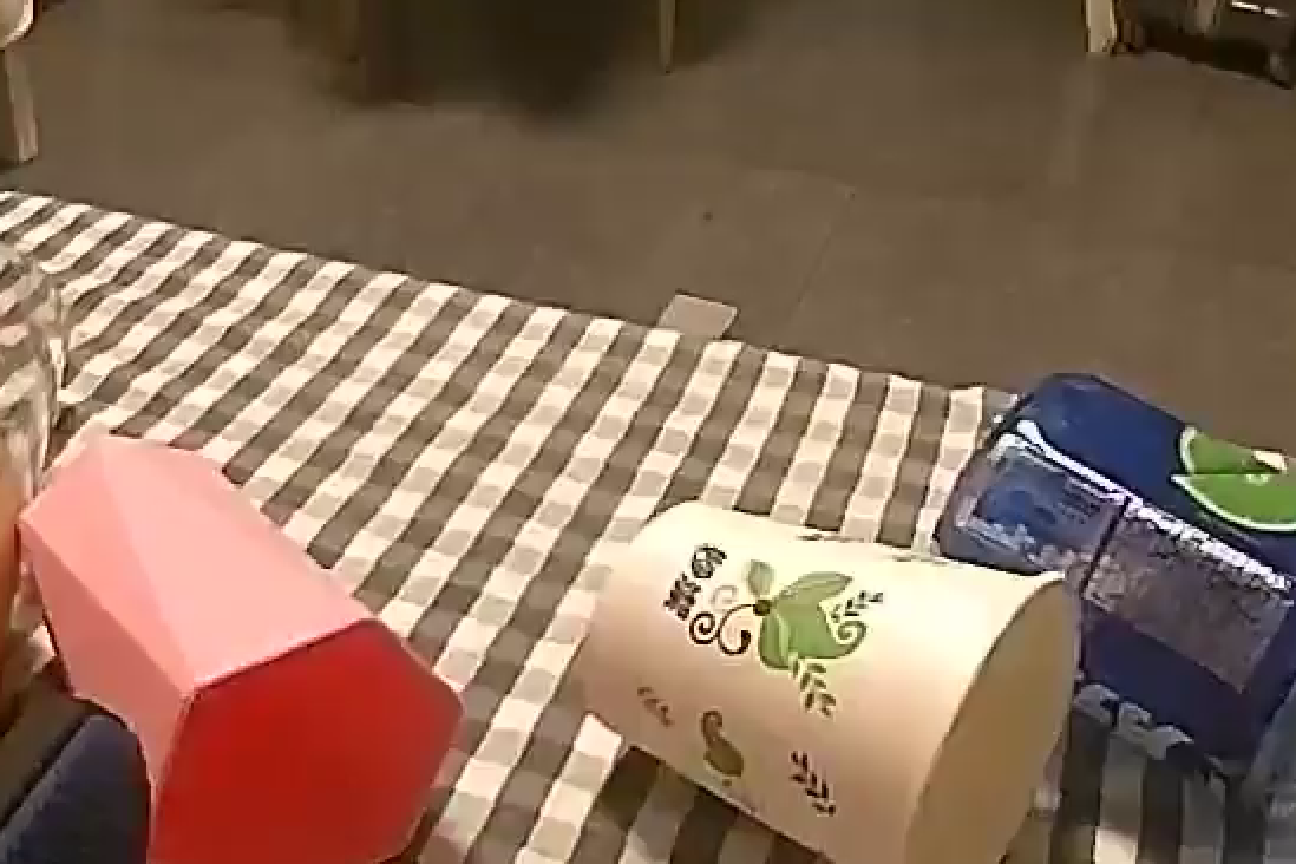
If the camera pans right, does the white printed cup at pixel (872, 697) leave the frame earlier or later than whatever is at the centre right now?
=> later
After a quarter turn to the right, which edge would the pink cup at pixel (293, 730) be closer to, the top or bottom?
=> top
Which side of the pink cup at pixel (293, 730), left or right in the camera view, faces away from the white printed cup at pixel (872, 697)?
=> left
